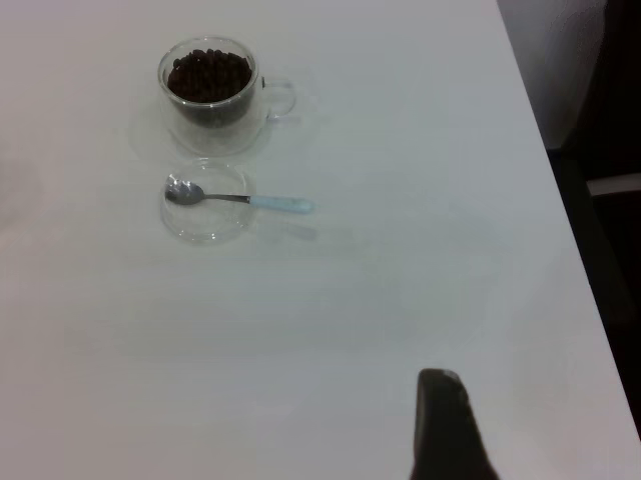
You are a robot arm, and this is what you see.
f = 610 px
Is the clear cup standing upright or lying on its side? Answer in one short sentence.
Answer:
The clear cup is standing upright.
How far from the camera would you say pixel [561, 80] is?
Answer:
87.8cm
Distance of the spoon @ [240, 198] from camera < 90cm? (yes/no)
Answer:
yes
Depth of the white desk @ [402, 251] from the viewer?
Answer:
53.5cm
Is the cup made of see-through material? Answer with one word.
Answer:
Yes
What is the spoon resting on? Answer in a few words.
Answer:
A small clear dish
